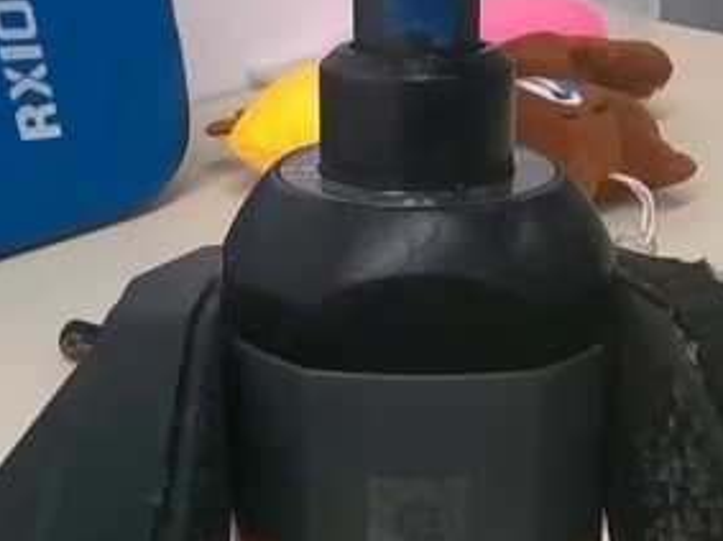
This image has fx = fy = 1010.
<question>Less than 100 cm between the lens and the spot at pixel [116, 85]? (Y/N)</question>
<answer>Y</answer>
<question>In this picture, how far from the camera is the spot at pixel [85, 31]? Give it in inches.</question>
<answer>16.6 in</answer>
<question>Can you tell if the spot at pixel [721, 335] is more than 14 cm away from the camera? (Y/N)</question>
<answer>N</answer>
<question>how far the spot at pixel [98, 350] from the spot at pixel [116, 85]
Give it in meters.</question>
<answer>0.381 m</answer>
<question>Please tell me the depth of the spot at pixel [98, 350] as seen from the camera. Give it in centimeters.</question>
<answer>7.9 cm</answer>
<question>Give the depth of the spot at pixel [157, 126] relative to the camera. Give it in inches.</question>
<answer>18.1 in</answer>
